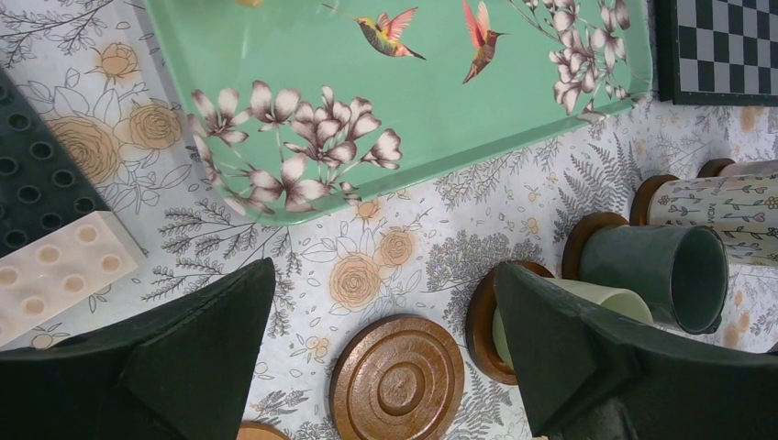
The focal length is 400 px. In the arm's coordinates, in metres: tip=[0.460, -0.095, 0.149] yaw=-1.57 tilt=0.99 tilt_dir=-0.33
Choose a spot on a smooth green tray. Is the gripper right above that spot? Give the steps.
Smooth green tray: pixel (287, 45)
Spot straight below the gripper: (299, 257)
Gap right in the picture ≈ -0.013 m
Gap up in the picture ≈ 0.140 m
Picture right, in the arm's axes = (cos(yaw), sin(yaw)) = (cos(-1.57), sin(-1.57)) = (0.001, -1.000)
Picture up, in the arm's axes = (-sin(yaw), cos(yaw)) = (1.000, 0.001)
Move = gap right · picture right + gap up · picture up = -0.013 · (0.001, -1.000) + 0.140 · (1.000, 0.001) = (0.140, 0.013) m
Target = tip + move = (0.460, -0.095) + (0.140, 0.013) = (0.600, -0.082) m
Length of the move = √(0.140² + 0.013²) = 0.141 m
Lined up (within 0.02 m)? 0.141 ≥ 0.02, so no
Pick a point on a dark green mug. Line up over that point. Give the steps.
Dark green mug: pixel (662, 261)
Spot straight below the gripper: (299, 257)
Gap right in the picture ≈ 0.267 m
Gap up in the picture ≈ -0.005 m
Picture right, in the arm's axes = (cos(yaw), sin(yaw)) = (cos(-1.57), sin(-1.57)) = (0.001, -1.000)
Picture up, in the arm's axes = (-sin(yaw), cos(yaw)) = (1.000, 0.001)
Move = gap right · picture right + gap up · picture up = 0.267 · (0.001, -1.000) + (-0.005) · (1.000, 0.001) = (-0.005, -0.267) m
Target = tip + move = (0.460, -0.095) + (-0.005, -0.267) = (0.455, -0.362) m
Length of the move = √((-0.005)² + (-0.267)²) = 0.267 m
Already lined up (within 0.02 m)? 0.267 ≥ 0.02, so no
